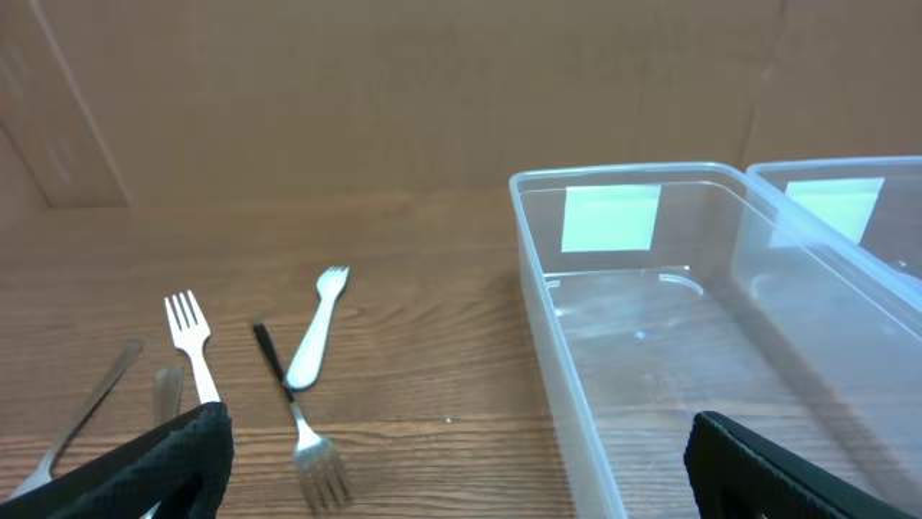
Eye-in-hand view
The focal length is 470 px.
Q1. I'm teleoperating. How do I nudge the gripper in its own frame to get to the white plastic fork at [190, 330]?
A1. In the end effector's own frame, reaching the white plastic fork at [190, 330] takes a move of 22.4 centimeters left, 14.8 centimeters down and 24.8 centimeters forward.

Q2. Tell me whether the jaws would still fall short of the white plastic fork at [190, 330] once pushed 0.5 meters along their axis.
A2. no

